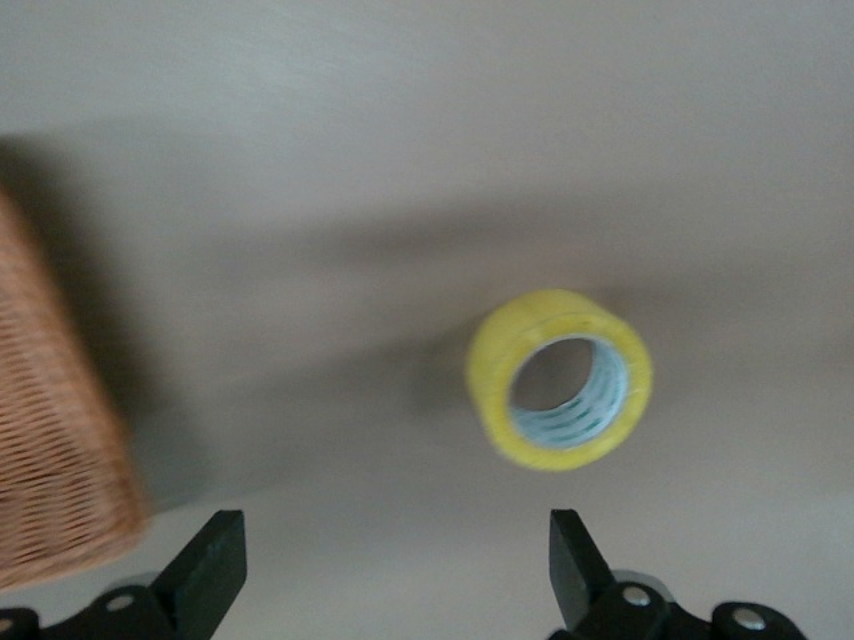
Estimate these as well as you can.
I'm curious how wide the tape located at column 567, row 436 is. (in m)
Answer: It's about 0.106 m across.
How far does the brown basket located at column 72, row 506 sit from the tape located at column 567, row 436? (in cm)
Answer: About 29.7 cm.
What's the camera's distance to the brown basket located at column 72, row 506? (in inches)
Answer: That's 11.4 in.
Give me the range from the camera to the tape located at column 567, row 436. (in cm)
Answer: The camera is 33.6 cm from the tape located at column 567, row 436.
